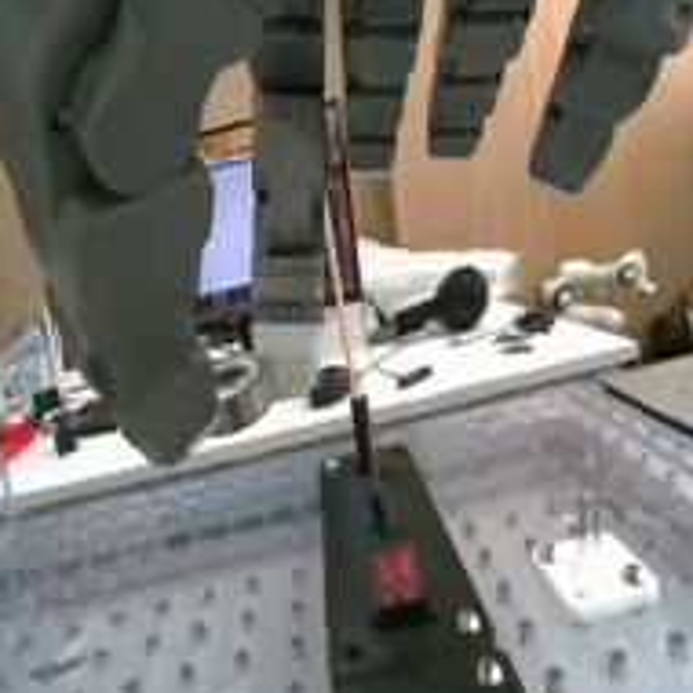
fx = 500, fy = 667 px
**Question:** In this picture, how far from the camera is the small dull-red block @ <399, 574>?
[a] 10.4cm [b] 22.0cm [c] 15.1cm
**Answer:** b

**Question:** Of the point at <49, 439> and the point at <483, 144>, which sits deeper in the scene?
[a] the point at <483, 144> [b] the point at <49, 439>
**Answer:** a

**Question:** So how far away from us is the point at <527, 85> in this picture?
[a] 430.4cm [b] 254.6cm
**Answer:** b

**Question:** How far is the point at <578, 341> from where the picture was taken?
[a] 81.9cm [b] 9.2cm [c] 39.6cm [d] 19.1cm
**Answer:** a

